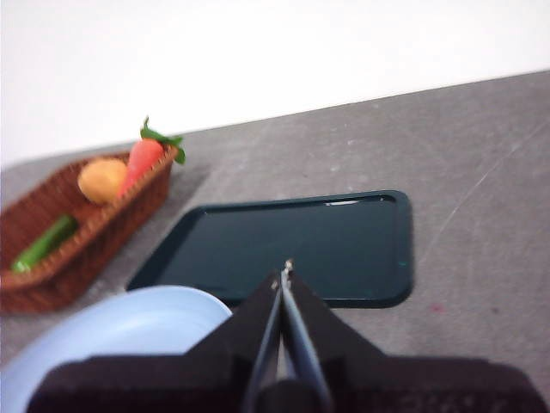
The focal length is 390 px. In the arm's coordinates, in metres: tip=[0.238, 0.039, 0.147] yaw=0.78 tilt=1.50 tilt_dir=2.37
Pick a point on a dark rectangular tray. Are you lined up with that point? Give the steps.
Dark rectangular tray: at (301, 245)
Spot straight below the gripper: below the image
Offset right in the image ≈ -0.007 m
Offset up in the image ≈ 0.225 m
Image right, in the arm's axes = (cos(yaw), sin(yaw)) = (cos(0.78), sin(0.78)) = (0.711, 0.703)
Image up, in the arm's axes = (-sin(yaw), cos(yaw)) = (-0.703, 0.711)
Move = offset right × image right + offset up × image up = -0.007 × (0.711, 0.703) + 0.225 × (-0.703, 0.711) = (-0.163, 0.155) m
New position = tip + move = (0.238, 0.039) + (-0.163, 0.155) = (0.075, 0.194) m
Length of the move = √((-0.163)² + 0.155²) = 0.225 m
Lined up (within 0.02 m)? 0.225 ≥ 0.02, so no
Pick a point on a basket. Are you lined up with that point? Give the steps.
Basket: at (95, 237)
Spot straight below the gripper: below the image
Offset right in the image ≈ -0.208 m
Offset up in the image ≈ 0.241 m
Image right, in the arm's axes = (cos(yaw), sin(yaw)) = (cos(0.78), sin(0.78)) = (0.711, 0.703)
Image up, in the arm's axes = (-sin(yaw), cos(yaw)) = (-0.703, 0.711)
Move = offset right × image right + offset up × image up = -0.208 × (0.711, 0.703) + 0.241 × (-0.703, 0.711) = (-0.317, 0.025) m
New position = tip + move = (0.238, 0.039) + (-0.317, 0.025) = (-0.079, 0.064) m
Length of the move = √((-0.317)² + 0.025²) = 0.318 m
Lined up (within 0.02 m)? 0.318 ≥ 0.02, so no
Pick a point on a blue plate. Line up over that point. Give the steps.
Blue plate: at (78, 340)
Spot straight below the gripper: below the image
Offset right in the image ≈ -0.202 m
Offset up in the image ≈ 0.147 m
Image right, in the arm's axes = (cos(yaw), sin(yaw)) = (cos(0.78), sin(0.78)) = (0.711, 0.703)
Image up, in the arm's axes = (-sin(yaw), cos(yaw)) = (-0.703, 0.711)
Move = offset right × image right + offset up × image up = -0.202 × (0.711, 0.703) + 0.147 × (-0.703, 0.711) = (-0.247, -0.037) m
New position = tip + move = (0.238, 0.039) + (-0.247, -0.037) = (-0.009, 0.002) m
Length of the move = √((-0.247)² + (-0.037)²) = 0.250 m
Lined up to begin with (within 0.02 m)? 0.250 ≥ 0.02, so no
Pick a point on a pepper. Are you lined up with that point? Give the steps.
Pepper: at (45, 245)
Spot straight below the gripper: below the image
Offset right in the image ≈ -0.285 m
Offset up in the image ≈ 0.271 m
Image right, in the arm's axes = (cos(yaw), sin(yaw)) = (cos(0.78), sin(0.78)) = (0.711, 0.703)
Image up, in the arm's axes = (-sin(yaw), cos(yaw)) = (-0.703, 0.711)
Move = offset right × image right + offset up × image up = -0.285 × (0.711, 0.703) + 0.271 × (-0.703, 0.711) = (-0.393, -0.008) m
New position = tip + move = (0.238, 0.039) + (-0.393, -0.008) = (-0.155, 0.031) m
Length of the move = √((-0.393)² + (-0.008)²) = 0.393 m
Lined up (within 0.02 m)? 0.393 ≥ 0.02, so no
